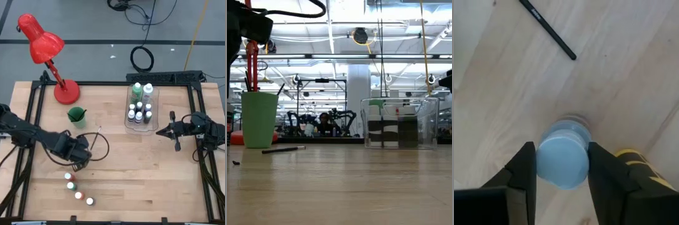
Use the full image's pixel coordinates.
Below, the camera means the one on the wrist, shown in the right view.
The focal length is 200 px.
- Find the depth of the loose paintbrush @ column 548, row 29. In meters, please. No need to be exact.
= 0.18
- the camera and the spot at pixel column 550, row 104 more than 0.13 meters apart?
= yep
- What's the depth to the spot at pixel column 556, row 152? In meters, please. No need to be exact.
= 0.08
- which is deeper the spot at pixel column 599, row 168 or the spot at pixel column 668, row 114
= spot at pixel column 668, row 114
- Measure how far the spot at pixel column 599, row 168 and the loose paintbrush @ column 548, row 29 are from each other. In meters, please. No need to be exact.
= 0.14
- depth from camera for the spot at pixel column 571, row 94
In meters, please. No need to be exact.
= 0.19
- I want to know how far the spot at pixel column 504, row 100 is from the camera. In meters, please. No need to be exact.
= 0.19
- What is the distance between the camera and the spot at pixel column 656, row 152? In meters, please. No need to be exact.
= 0.19
